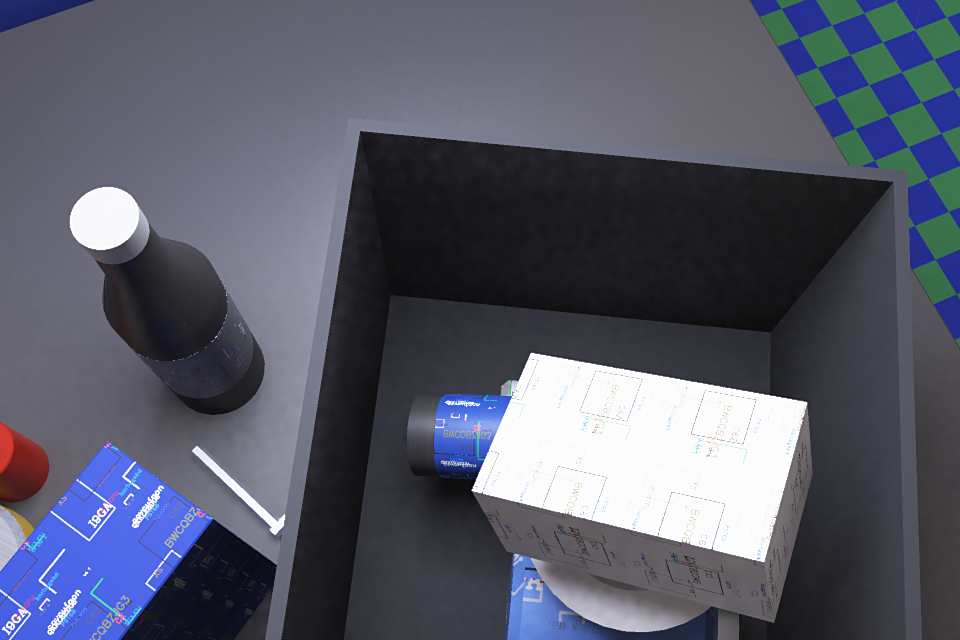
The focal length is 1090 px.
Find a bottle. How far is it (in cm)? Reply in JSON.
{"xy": [169, 305], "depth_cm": 53.9}
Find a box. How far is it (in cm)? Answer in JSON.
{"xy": [651, 481], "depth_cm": 45.1}
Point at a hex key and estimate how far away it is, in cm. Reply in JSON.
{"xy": [239, 490], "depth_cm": 66.6}
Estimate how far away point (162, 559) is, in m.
0.466
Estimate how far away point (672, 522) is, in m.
0.437
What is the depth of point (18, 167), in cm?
74.5
